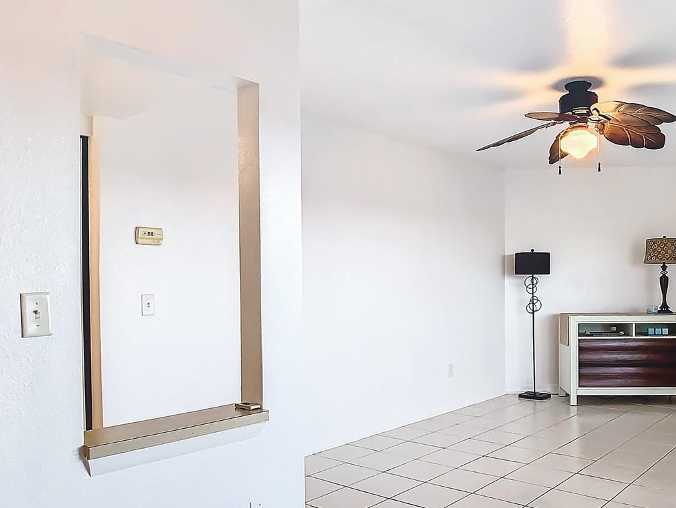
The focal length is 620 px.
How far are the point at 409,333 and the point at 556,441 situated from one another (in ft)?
4.96

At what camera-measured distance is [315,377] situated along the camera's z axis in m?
4.52

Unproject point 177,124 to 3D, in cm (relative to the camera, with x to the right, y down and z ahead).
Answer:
(-88, -71, 367)

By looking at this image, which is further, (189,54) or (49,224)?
(189,54)

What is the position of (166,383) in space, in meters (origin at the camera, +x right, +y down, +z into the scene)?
(-0.92, 0.70, 3.47)

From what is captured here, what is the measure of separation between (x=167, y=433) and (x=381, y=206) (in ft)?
11.2

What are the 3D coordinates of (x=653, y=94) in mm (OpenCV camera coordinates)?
(2001, -1011, 3831)

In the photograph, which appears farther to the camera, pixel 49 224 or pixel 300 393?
pixel 300 393

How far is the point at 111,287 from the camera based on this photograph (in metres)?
3.35

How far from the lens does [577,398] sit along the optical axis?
237 inches

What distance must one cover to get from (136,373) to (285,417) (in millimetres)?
1350

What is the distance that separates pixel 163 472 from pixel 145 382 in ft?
4.91

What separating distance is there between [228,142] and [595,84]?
221 centimetres

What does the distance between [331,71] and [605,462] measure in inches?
120

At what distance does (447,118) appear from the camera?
4.60m

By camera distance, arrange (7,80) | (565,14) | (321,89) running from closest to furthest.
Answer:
1. (7,80)
2. (565,14)
3. (321,89)

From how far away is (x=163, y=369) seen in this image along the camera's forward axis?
11.4 ft

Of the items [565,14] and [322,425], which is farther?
[322,425]

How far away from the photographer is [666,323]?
19.3 ft

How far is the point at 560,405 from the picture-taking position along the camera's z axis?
5.83m

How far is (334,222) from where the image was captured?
4.73 m

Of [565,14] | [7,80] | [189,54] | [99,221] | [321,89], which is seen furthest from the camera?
[321,89]

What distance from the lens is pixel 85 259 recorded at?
3588 mm
